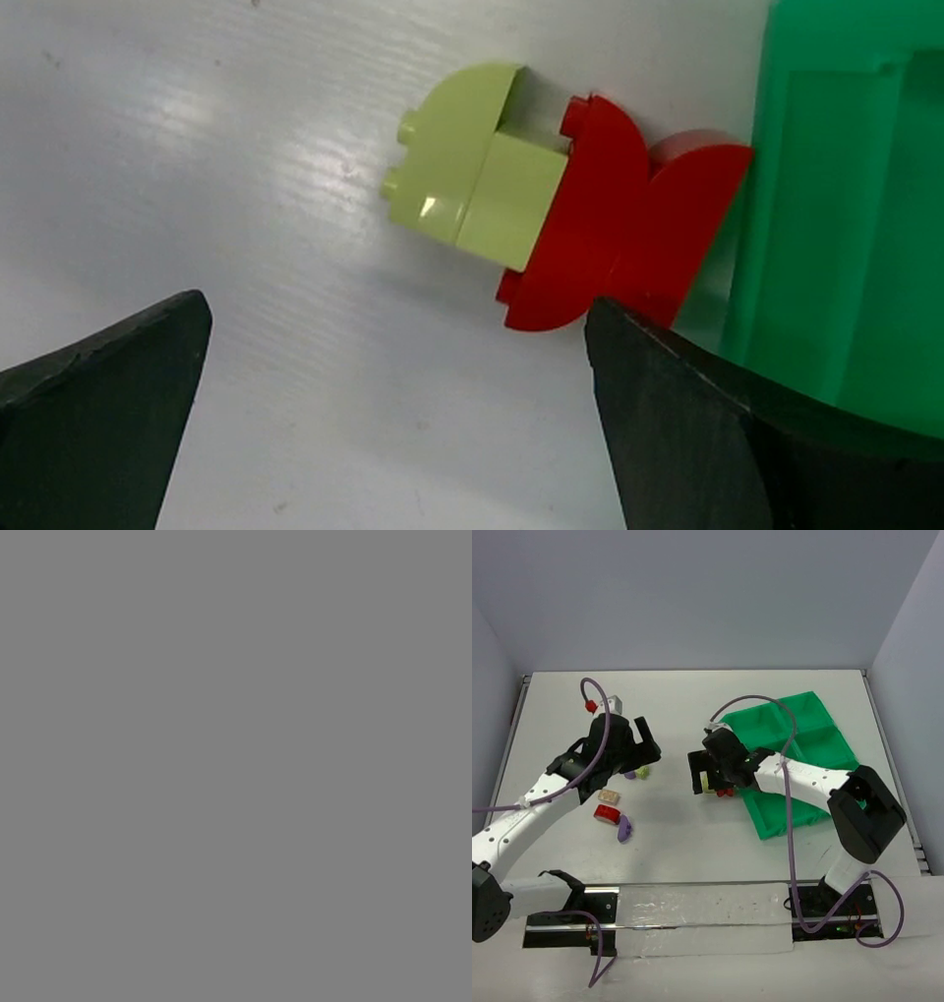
### What is the lateral distance, with direction, from the gripper tips to the green tray at pixel (x=859, y=165)? Use cm. A rough figure will do.
right: 9

### From the jaws, how far left or right is the red brick at pixel (x=585, y=220)? Use cm. A rough figure will do.
right: 5

### What is the forward (approach-axis) distance from the jaw tips to the red brick at pixel (x=585, y=220)? Use cm. A rough figure will do.
2

### Compute the depth of the green tray at pixel (x=859, y=165) in camera coordinates. Use cm. A rough figure will do.
13

